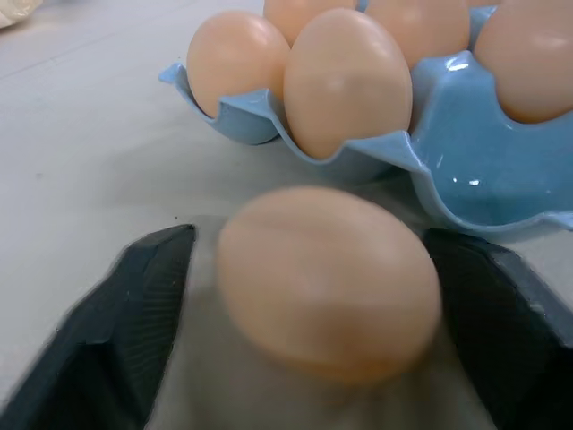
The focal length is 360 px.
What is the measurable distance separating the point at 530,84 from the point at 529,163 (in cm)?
2.3

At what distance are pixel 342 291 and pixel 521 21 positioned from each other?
97 millimetres

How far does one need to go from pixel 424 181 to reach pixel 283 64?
0.062 m

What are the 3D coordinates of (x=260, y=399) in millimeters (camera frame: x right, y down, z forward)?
(-6, 40, 76)

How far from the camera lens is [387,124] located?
0.322 ft

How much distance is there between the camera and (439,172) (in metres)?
0.110

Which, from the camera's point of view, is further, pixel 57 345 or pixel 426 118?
pixel 426 118

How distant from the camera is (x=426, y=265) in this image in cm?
7.4

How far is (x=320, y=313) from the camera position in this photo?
0.214 feet

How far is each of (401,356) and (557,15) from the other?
102 mm

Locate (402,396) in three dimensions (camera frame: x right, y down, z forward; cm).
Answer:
(2.5, 3.9, 7.6)

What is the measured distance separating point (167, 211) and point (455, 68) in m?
0.104

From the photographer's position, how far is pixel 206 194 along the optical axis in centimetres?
12.8

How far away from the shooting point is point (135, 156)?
14.7 cm

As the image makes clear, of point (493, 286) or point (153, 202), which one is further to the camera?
point (153, 202)

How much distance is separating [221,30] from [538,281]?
0.111 m

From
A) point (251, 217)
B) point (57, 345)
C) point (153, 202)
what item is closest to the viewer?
point (57, 345)

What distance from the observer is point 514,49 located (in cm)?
10.1

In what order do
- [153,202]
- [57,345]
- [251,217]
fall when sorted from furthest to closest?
[153,202], [251,217], [57,345]

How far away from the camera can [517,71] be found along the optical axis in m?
0.100

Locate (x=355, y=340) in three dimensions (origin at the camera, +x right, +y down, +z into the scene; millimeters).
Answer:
(13, 23, 64)

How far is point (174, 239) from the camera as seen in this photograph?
0.280ft

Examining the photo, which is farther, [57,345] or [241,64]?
[241,64]
